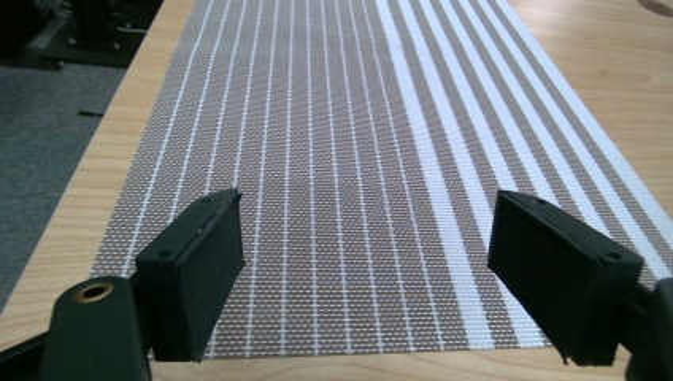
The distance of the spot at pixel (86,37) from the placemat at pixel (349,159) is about 141 cm.
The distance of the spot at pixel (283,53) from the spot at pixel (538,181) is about 19 cm.
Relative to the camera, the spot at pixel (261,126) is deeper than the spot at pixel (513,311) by 4 cm.
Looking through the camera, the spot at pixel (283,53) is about 24 cm away.
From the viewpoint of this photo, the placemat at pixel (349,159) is 19 cm away.
